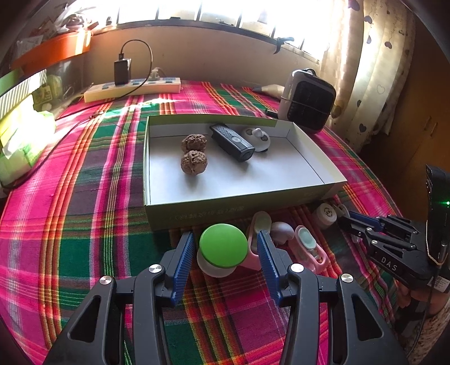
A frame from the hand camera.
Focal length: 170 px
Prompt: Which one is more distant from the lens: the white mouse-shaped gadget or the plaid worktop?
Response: The white mouse-shaped gadget.

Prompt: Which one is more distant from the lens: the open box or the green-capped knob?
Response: The open box.

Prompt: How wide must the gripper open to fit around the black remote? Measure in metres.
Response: 0.029 m.

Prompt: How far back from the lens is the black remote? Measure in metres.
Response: 0.208 m.

